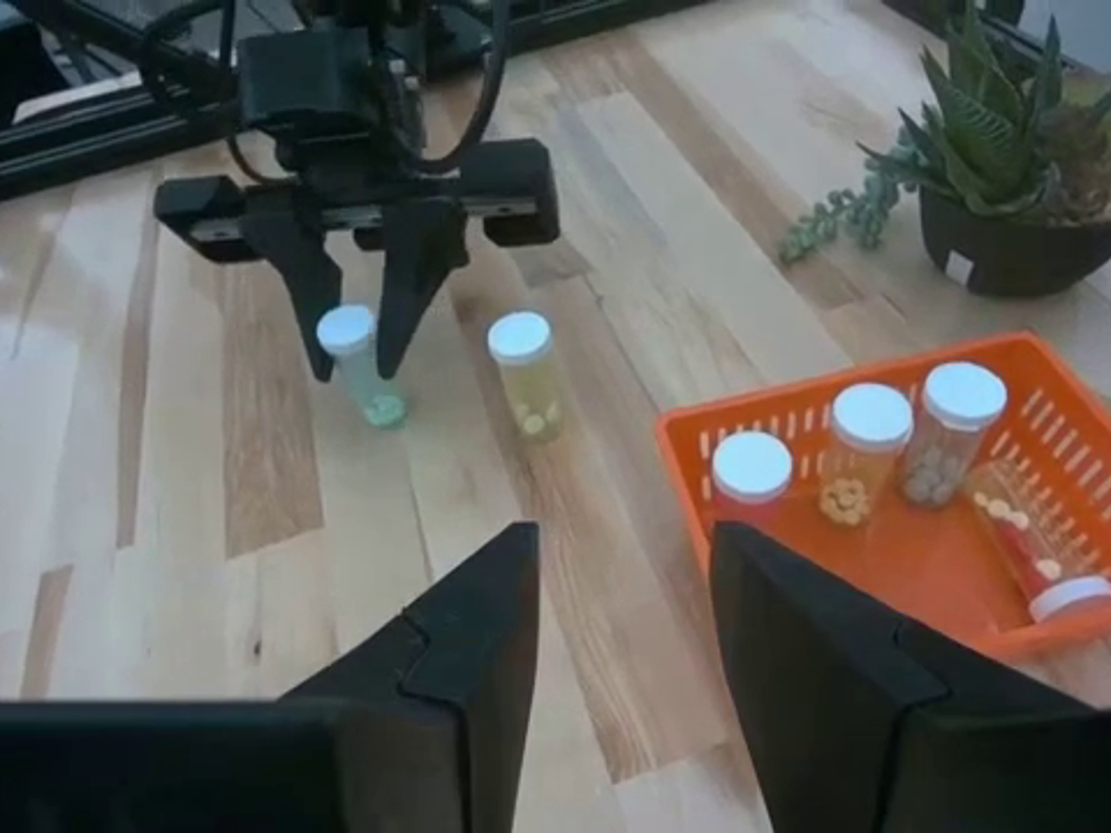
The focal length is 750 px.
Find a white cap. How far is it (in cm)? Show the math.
Location: (751, 459)
Edge pixels: (714, 467), (792, 467)
Size in pixels = 792 − 714 = 78 px
Actual size ≈ 2.6 cm
Depth = focal length × actual size / size in pixels = 750 × 2.6 / 78 = 25.0 cm
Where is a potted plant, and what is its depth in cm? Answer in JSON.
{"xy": [1028, 163], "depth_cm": 31.3}
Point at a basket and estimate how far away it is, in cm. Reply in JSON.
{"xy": [920, 558], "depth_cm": 29.2}
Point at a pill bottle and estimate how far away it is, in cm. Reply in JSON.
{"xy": [346, 327], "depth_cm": 33.2}
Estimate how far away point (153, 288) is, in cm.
47.8
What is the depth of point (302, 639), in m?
0.31
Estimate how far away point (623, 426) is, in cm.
35.6
